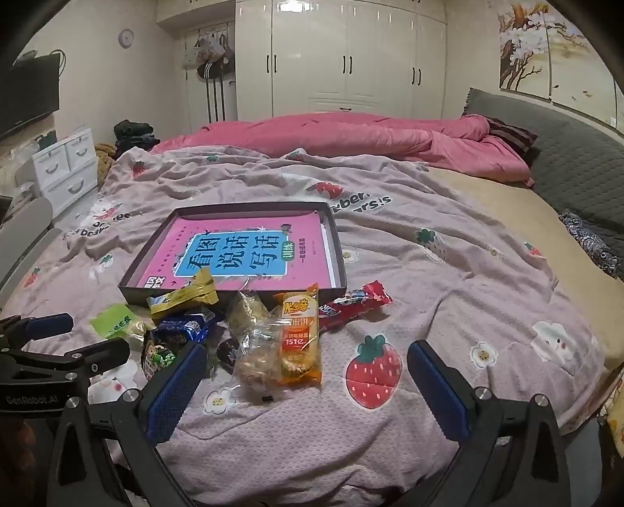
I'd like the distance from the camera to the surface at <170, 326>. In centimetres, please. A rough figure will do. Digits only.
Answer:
20
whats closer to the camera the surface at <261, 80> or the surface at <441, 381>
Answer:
surface at <441, 381>
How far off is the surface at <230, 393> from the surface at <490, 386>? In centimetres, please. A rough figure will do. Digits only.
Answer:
26
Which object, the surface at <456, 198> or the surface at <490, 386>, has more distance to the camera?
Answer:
surface at <456, 198>
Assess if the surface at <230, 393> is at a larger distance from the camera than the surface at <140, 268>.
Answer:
no
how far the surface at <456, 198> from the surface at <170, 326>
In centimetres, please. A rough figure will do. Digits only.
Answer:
61
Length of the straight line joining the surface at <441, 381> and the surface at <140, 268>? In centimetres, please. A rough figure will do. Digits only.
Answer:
39
